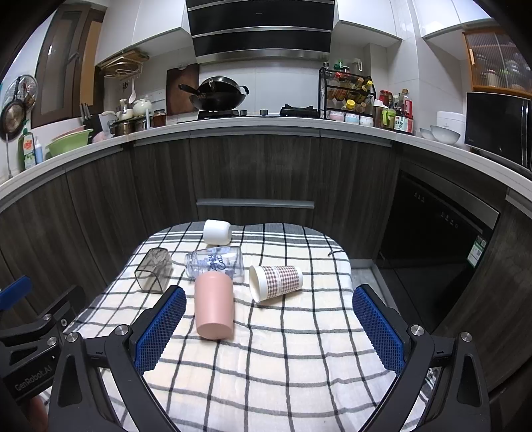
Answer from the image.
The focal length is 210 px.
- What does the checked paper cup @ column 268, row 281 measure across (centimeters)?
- roughly 5.9 cm
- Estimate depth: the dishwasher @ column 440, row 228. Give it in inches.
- roughly 20.8 in
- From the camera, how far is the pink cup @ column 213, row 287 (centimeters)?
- roughly 33.3 cm
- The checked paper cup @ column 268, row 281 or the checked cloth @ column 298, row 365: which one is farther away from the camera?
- the checked paper cup
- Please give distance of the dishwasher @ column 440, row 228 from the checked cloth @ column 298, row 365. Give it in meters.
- roughly 0.646 m
